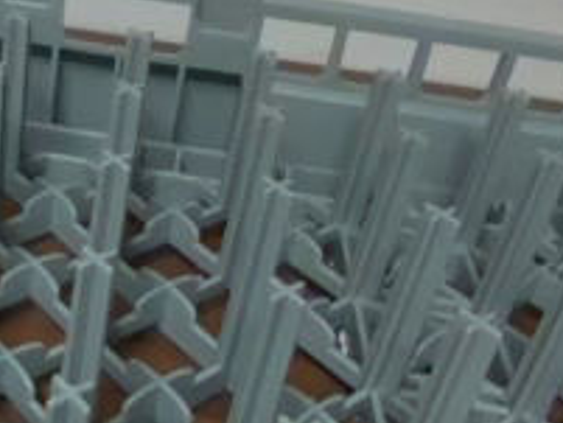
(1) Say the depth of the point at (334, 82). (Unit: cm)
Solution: ~46 centimeters.
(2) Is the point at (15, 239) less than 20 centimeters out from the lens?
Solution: No.
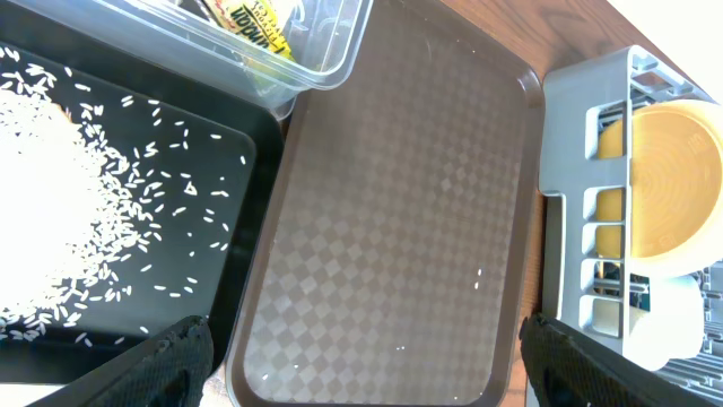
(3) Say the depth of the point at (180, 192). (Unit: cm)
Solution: ~26 centimeters.
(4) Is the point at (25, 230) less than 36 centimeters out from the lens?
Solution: Yes.
